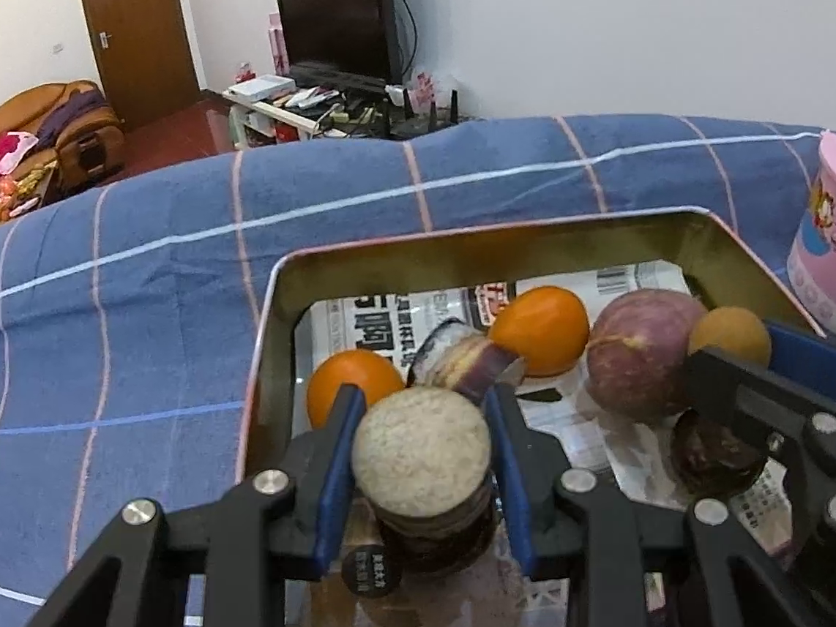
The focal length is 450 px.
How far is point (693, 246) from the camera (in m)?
0.19
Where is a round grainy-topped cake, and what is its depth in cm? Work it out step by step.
Position in the image: (422, 442)
Opposite edges: (353, 445), (489, 460)
Apparent size = √((489 − 353)² + (460 − 445)²) = 137 px
Real size ≈ 3.0 cm
Distance = focal length × real size ÷ apparent size = 450 × 3.0 ÷ 137 = 9.9 cm
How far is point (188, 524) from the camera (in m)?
0.07
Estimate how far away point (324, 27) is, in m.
1.44
